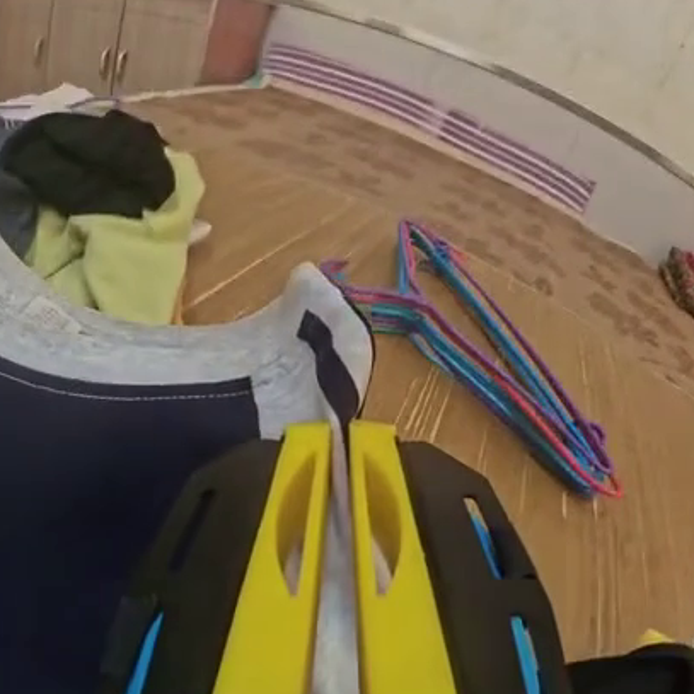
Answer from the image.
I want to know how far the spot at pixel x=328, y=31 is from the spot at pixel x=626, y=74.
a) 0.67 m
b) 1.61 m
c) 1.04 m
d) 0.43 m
c) 1.04 m
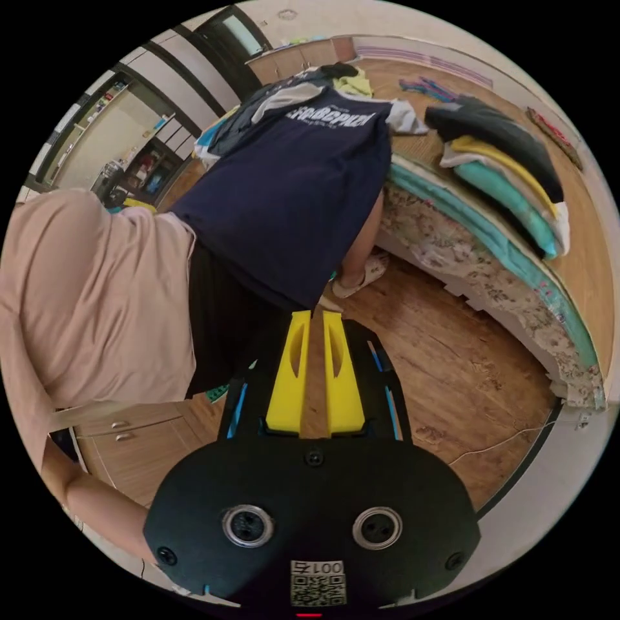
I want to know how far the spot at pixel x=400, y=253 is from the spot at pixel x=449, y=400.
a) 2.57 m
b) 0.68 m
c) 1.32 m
b) 0.68 m
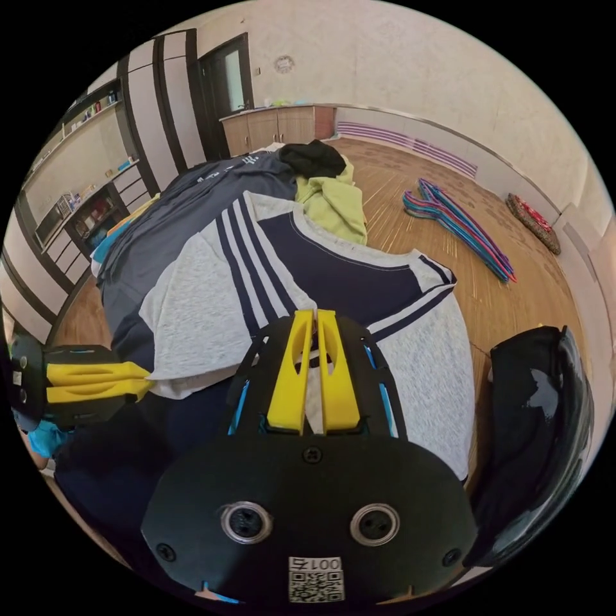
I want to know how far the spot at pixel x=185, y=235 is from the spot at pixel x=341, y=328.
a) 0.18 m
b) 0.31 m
b) 0.31 m
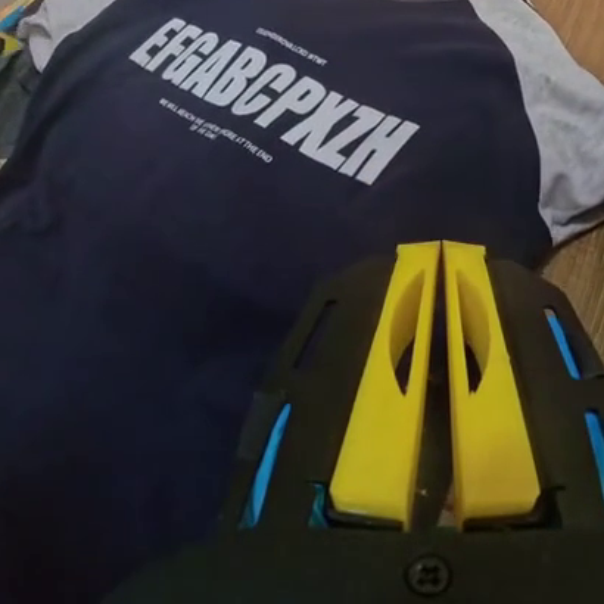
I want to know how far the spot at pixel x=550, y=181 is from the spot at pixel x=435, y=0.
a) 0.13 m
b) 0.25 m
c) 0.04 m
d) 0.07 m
b) 0.25 m
